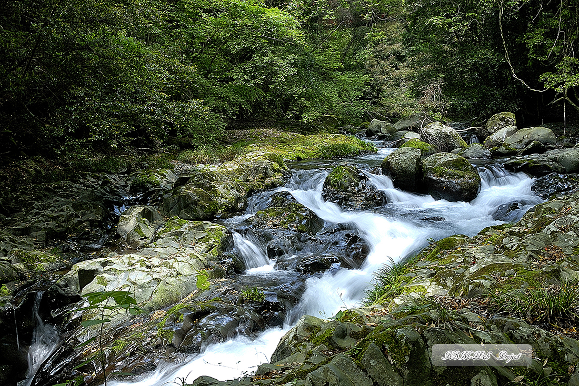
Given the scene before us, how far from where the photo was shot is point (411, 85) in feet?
62.1

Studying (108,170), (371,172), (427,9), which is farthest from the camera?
(427,9)

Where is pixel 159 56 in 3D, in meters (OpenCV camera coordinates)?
(-3.25, -3.42, 7.74)

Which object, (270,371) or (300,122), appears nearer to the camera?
(270,371)

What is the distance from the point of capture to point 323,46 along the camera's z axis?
68.2 feet

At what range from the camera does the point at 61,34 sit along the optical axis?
17.6 ft

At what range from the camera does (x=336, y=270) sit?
5.91m

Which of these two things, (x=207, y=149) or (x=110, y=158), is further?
(x=207, y=149)

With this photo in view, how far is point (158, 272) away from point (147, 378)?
183 cm

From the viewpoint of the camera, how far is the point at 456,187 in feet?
28.3

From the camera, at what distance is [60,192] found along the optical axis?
23.4ft

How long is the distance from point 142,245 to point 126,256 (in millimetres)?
810

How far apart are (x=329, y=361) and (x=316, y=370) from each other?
22 centimetres

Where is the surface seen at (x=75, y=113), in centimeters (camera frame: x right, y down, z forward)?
(-420, -157, 607)

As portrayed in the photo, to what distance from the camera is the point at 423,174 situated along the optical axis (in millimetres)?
9406

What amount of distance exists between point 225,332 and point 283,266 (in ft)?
7.34

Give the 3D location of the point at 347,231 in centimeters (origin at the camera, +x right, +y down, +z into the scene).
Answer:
(134, 89, 714)

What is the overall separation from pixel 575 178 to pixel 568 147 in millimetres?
4065

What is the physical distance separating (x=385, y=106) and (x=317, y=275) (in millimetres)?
19827

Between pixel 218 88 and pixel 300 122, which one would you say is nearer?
pixel 218 88

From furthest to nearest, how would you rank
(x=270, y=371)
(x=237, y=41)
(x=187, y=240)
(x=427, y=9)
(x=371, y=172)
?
1. (x=427, y=9)
2. (x=237, y=41)
3. (x=371, y=172)
4. (x=187, y=240)
5. (x=270, y=371)

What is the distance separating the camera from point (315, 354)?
245 centimetres

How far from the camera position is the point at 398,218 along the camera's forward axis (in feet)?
25.9
